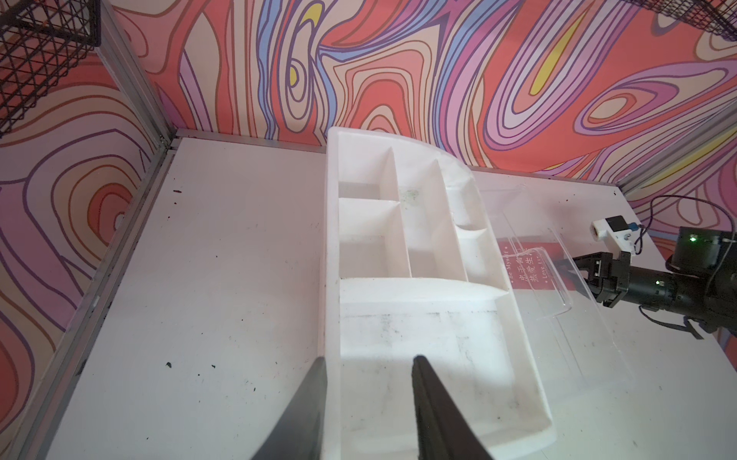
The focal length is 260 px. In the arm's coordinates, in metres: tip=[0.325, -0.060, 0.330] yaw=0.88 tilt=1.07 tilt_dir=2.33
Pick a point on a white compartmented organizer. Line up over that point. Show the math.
White compartmented organizer: pixel (418, 294)
Going straight down, the gripper lands at: (320, 398)
Gap right in the image ≈ 0.062 m
Gap up in the image ≈ 0.063 m
Image right, in the arm's axes = (cos(yaw), sin(yaw)) = (cos(0.88), sin(0.88)) = (0.637, 0.771)
Image up, in the arm's axes = (-sin(yaw), cos(yaw)) = (-0.771, 0.637)
Move = gap right × image right + gap up × image up = 0.062 × (0.637, 0.771) + 0.063 × (-0.771, 0.637) = (-0.009, 0.088) m
New position = tip + move = (0.325, -0.060) + (-0.009, 0.088) = (0.316, 0.028) m
Length of the move = √((-0.009)² + 0.088²) = 0.088 m
Already lined up (within 0.02 m)? 0.088 ≥ 0.02, so no
